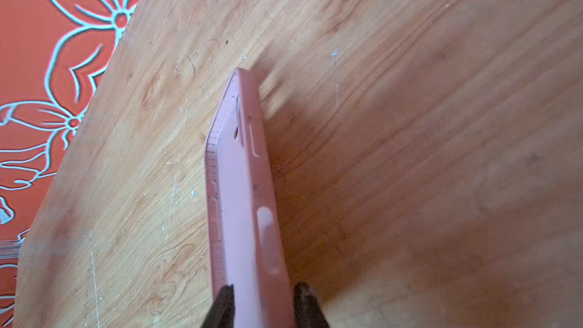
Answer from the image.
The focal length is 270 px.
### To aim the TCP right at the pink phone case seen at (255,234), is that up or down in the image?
up

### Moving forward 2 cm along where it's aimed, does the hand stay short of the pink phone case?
No.

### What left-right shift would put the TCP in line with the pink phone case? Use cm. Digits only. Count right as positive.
-0.2

